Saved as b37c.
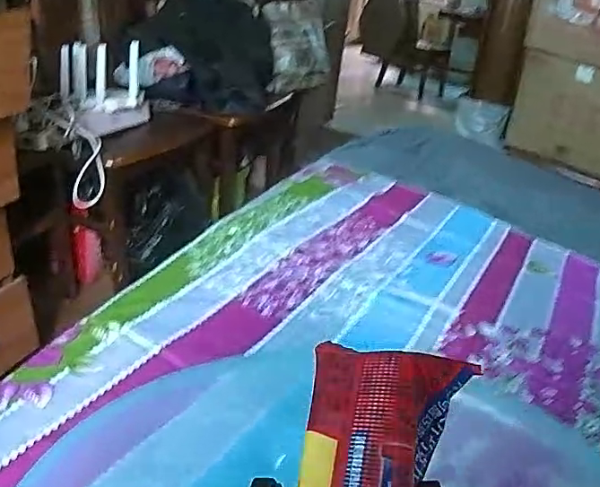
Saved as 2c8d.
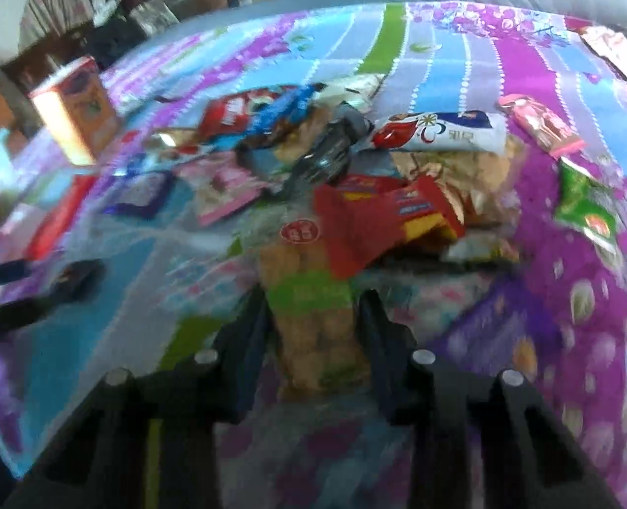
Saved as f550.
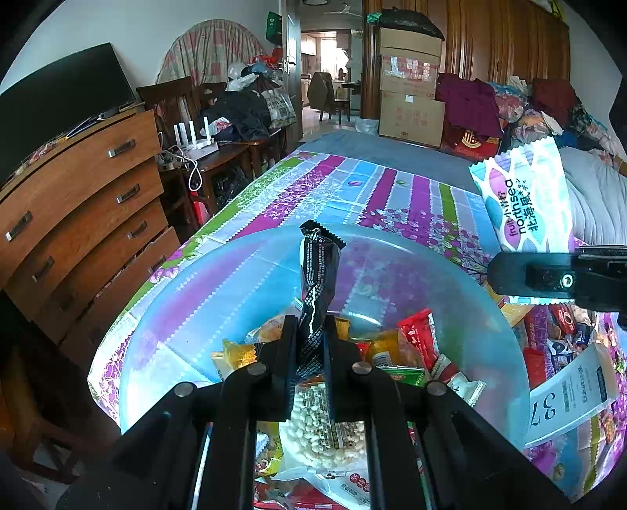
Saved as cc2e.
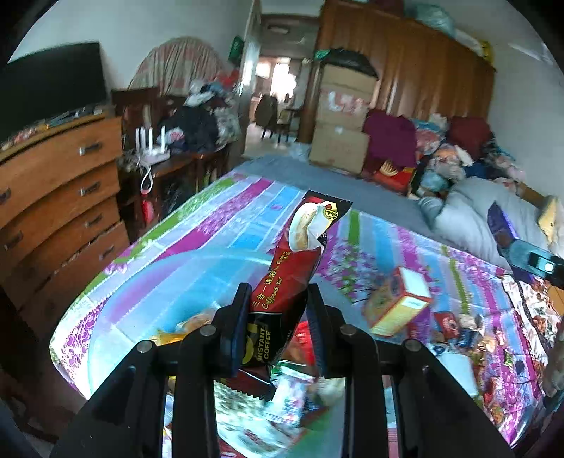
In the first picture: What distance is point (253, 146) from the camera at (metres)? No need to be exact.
About 1.79 m

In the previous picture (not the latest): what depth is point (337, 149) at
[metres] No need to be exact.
About 0.89 m

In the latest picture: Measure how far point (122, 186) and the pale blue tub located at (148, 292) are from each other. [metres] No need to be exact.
About 1.09 m

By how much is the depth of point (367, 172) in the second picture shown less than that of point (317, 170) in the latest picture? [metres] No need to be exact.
0.99 m

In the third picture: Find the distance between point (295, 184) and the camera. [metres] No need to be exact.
About 0.63 m

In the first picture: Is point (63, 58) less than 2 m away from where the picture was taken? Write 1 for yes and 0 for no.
1

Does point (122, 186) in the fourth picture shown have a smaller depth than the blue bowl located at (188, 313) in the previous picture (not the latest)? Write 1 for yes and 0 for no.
0

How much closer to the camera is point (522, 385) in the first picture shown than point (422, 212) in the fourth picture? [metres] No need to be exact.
0.54 m

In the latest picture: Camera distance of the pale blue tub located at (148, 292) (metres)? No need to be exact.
About 0.36 m

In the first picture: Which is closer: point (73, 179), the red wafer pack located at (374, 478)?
The red wafer pack located at (374, 478)

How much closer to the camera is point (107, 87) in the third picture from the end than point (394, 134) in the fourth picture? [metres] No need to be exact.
0.80 m

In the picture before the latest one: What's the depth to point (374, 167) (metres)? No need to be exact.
About 0.76 m

